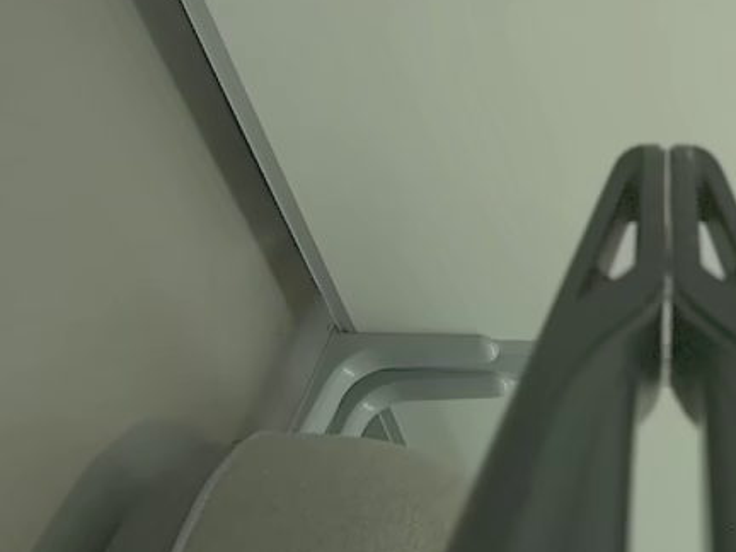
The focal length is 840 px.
**Question:** From the camera, how far is point (x=384, y=11)?
**Answer:** 661mm.

**Question:** distance from camera to point (x=159, y=520)?
**Answer:** 759mm.

**Question:** depth of point (x=268, y=389)
**Answer:** 1007mm.

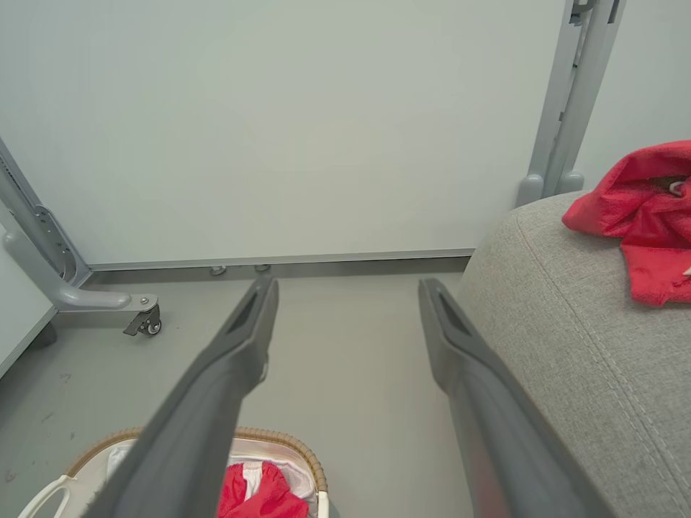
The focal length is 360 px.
**Question:** From the camera, how far is point (x=670, y=44)?
**Answer:** 501mm.

**Question:** distance from camera to point (x=93, y=307)?
**Answer:** 684mm.

**Question:** depth of point (x=365, y=122)
**Answer:** 589mm.

